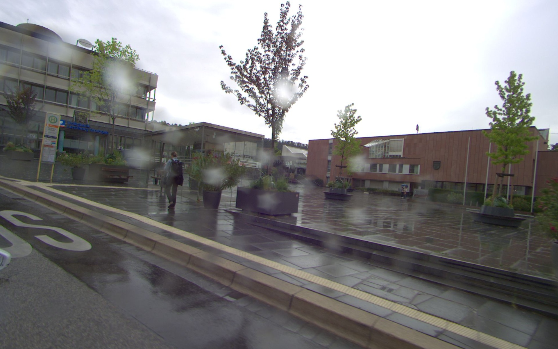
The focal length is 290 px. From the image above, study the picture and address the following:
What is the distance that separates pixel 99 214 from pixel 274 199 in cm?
454

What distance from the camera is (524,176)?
3342 centimetres

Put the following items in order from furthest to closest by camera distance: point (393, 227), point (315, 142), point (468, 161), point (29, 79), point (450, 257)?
1. point (315, 142)
2. point (29, 79)
3. point (468, 161)
4. point (393, 227)
5. point (450, 257)

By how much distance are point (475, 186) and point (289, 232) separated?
4950 cm

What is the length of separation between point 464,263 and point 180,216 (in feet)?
21.5

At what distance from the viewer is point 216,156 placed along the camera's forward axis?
9533 millimetres

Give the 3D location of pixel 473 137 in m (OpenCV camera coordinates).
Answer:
(25.24, -5.66, 37.38)

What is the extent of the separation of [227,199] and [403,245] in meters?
8.39

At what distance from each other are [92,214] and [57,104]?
1648 inches

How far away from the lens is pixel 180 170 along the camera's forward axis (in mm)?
8418

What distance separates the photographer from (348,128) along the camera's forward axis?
71.8ft

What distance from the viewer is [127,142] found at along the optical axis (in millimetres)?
40120

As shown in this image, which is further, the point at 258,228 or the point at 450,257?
the point at 258,228

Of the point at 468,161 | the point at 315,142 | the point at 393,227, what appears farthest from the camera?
the point at 315,142

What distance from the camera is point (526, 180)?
109ft

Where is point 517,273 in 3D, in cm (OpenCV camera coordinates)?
(409, 151, 494)

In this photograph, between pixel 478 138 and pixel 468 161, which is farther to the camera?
pixel 478 138

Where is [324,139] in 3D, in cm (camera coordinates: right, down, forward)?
(920, -854, 5945)

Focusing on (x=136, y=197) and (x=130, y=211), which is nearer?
(x=130, y=211)

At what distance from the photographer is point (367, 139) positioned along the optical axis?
7158cm

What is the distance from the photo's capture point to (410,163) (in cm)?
5231

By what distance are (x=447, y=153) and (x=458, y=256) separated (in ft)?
129

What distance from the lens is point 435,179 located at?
4059cm
